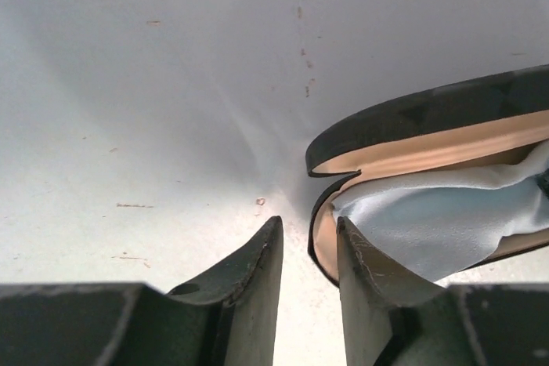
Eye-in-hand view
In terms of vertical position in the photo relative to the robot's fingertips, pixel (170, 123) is further up.
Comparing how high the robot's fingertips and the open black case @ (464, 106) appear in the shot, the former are lower.
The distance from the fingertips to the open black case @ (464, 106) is 3.2 in.
